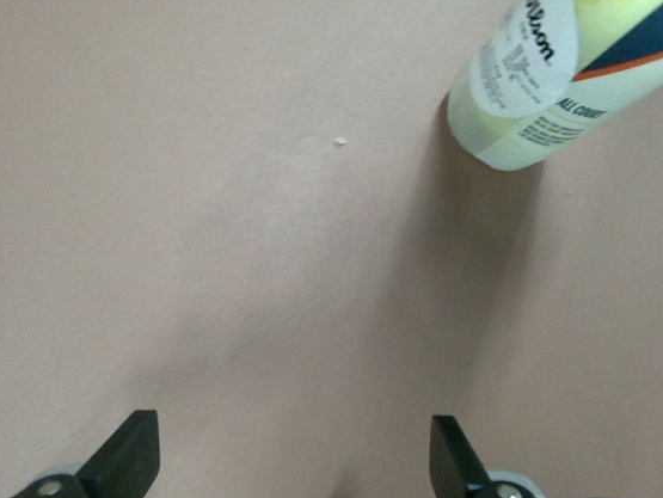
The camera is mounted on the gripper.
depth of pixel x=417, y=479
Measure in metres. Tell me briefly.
In camera coordinates, pixel x=417, y=479 has a depth of 0.217 metres.
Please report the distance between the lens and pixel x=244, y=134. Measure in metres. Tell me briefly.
The range from the camera to pixel x=244, y=134 is 0.242 metres.
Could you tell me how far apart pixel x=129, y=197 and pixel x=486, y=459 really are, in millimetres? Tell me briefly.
In the real scene, pixel x=129, y=197 and pixel x=486, y=459 are separated by 217 millimetres, point to point.
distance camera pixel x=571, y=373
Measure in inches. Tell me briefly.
Pixel x=571, y=373 lies at roughly 10.0 inches from the camera.
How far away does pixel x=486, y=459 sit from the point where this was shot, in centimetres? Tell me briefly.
Seen from the camera, pixel x=486, y=459 lies at a depth of 22.8 centimetres.
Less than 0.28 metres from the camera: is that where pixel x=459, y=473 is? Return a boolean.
true
